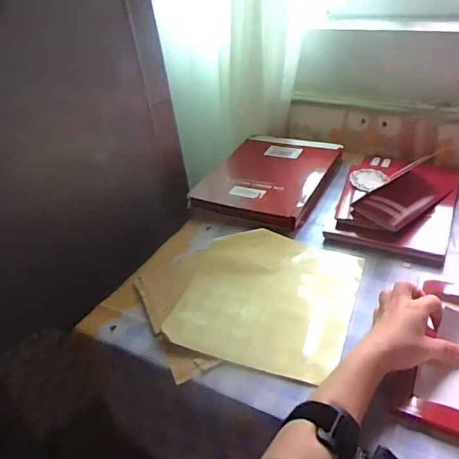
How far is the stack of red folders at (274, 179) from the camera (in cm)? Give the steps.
Edge pixels: (189, 206), (342, 148)
Actual size ≈ 30.0 cm
Size in the image = √((342 − 189)² + (206 − 148)²) = 164 px
Focal length ≈ 440 px
Distance from the camera = focal length × actual size ÷ size in the image = 440 × 30.0 ÷ 164 = 80.5 cm
